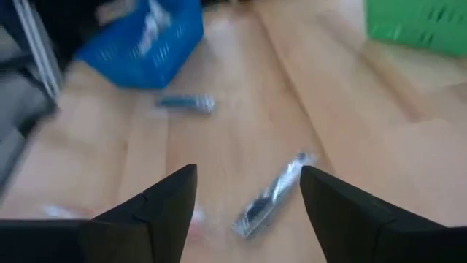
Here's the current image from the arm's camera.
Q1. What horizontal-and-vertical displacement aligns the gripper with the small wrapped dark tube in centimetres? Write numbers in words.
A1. two centimetres to the right, five centimetres down

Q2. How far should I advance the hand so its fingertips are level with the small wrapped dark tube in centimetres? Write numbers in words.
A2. five centimetres

